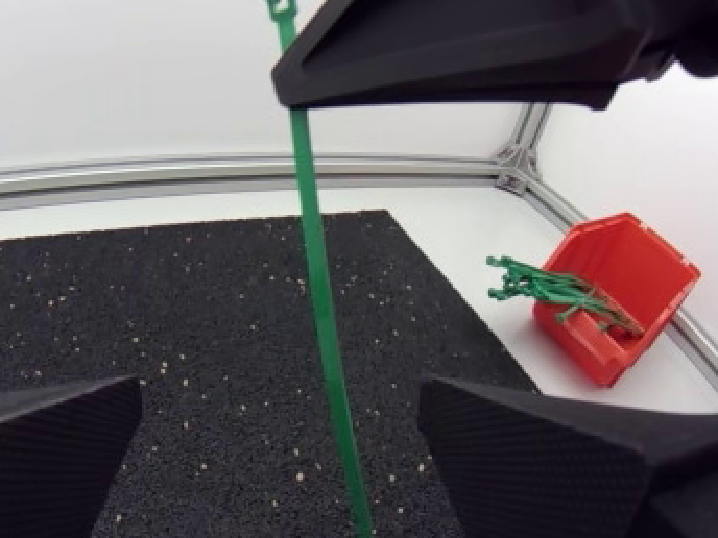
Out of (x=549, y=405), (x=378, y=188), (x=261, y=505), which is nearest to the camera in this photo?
(x=549, y=405)

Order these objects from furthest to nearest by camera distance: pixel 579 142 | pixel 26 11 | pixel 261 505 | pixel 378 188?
1. pixel 579 142
2. pixel 378 188
3. pixel 26 11
4. pixel 261 505

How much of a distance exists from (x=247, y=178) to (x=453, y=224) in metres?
0.30

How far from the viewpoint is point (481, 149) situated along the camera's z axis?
83.8 centimetres

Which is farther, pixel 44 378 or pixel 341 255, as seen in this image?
pixel 341 255

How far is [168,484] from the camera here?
10.22 inches

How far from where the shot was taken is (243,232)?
499 millimetres

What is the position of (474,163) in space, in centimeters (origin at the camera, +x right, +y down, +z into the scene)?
(21.0, -18.5, 81.5)

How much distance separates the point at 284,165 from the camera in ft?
2.00

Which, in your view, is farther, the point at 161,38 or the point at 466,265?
the point at 466,265

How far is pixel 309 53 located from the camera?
0.328ft

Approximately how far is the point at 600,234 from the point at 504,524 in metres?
0.54

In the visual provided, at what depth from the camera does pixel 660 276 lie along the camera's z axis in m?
0.55

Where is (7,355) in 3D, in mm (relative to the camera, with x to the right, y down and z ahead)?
(-265, 69, 285)

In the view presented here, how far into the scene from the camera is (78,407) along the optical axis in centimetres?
7.3

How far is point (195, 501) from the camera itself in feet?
0.85

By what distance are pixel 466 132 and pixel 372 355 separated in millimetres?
528

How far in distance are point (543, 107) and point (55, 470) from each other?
89.0 centimetres

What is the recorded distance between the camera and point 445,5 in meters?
0.09

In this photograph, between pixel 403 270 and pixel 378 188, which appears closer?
pixel 403 270

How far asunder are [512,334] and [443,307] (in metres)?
0.09

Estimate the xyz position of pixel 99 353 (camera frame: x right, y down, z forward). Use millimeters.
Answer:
(-197, 67, 320)

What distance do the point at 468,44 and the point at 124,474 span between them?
0.974ft
